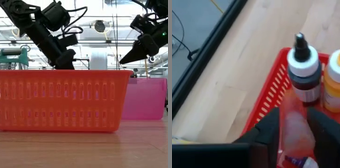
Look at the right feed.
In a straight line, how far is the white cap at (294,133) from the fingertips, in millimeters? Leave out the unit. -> 22
